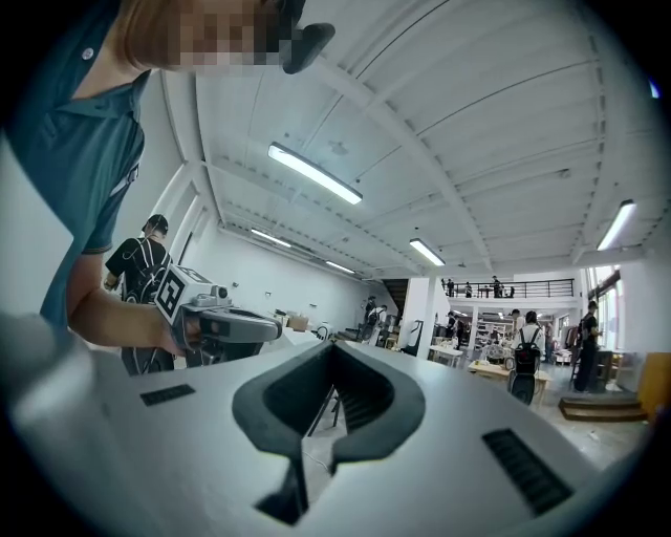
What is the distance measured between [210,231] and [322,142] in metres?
3.818

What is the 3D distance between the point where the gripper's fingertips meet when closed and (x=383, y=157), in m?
1.843

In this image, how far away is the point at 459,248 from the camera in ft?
8.802

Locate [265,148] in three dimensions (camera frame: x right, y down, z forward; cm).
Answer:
(-88.6, -143.4, 159.9)

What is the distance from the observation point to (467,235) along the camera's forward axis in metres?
2.239

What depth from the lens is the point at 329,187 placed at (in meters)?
1.678

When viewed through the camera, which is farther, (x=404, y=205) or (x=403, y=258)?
(x=403, y=258)

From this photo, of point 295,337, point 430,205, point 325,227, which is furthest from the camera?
point 325,227

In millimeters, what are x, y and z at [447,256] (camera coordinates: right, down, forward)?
(2523, -177, 3205)

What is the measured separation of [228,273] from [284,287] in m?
1.848

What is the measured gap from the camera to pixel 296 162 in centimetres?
139.2

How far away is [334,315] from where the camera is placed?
5.626 meters

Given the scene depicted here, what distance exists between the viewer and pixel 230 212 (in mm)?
3270

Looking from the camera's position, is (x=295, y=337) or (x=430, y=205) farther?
(x=295, y=337)

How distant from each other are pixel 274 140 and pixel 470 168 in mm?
2134

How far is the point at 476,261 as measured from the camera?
2.956 meters

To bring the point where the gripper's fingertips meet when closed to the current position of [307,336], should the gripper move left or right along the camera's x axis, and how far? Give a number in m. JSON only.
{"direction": "left", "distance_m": 0.556}

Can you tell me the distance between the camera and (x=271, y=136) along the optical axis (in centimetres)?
142.3

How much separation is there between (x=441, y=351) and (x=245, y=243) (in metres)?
6.007

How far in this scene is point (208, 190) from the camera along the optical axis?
7.988ft

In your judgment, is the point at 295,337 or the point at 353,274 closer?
the point at 295,337

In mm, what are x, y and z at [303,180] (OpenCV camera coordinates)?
(-489, -1203, 2102)

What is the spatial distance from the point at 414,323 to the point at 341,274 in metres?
2.929

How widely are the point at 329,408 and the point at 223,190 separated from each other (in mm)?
4136

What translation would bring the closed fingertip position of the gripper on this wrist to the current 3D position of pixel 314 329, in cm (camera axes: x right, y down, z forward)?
(-81.8, 227.2, 519.9)

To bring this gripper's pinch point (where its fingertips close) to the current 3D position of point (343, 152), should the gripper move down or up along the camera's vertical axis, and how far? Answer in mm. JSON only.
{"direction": "up", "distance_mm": 993}

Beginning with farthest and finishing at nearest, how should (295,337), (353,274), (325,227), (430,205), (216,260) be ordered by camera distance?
(353,274)
(216,260)
(325,227)
(295,337)
(430,205)
